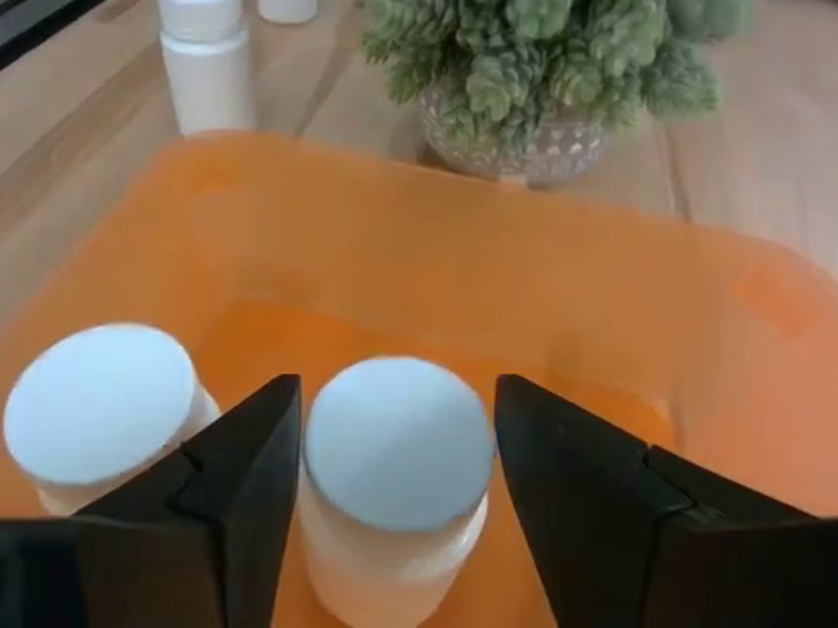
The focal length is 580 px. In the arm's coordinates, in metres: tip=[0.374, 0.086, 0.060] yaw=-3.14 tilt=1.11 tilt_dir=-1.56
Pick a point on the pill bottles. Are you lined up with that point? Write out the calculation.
Pill bottles: at (392, 456)
Spot straight below the gripper: (411, 408)
Error right in the picture ≈ -0.004 m
Error up in the picture ≈ -0.014 m
Picture right, in the arm's axes = (cos(yaw), sin(yaw)) = (cos(-3.14), sin(-3.14)) = (-1.000, -0.002)
Picture up, in the arm's axes = (-sin(yaw), cos(yaw)) = (0.002, -1.000)
Move = error right × picture right + error up × picture up = -0.004 × (-1.000, -0.002) + (-0.014) × (0.002, -1.000) = (0.004, 0.014) m
Goal = tip + move = (0.374, 0.086) + (0.004, 0.014) = (0.378, 0.100) m
Length of the move = √(0.004² + 0.014²) = 0.015 m
Lined up (within 0.02 m)? 0.015 < 0.02, so yes
